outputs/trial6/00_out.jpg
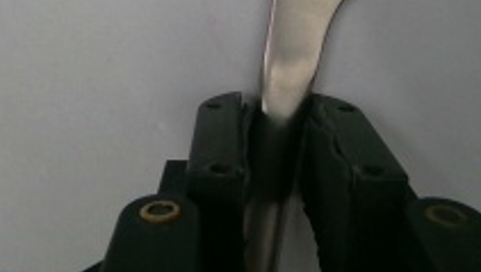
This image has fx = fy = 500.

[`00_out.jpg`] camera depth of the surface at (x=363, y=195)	7.0cm
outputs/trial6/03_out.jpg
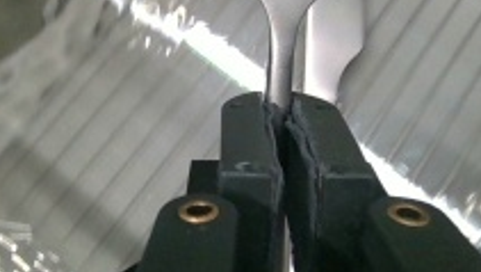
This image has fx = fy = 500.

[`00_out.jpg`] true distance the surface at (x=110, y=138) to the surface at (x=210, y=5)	3.6cm
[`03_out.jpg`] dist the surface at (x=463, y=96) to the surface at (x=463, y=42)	2.1cm
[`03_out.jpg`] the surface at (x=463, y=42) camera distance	18.5cm
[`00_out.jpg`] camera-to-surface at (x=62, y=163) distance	11.0cm
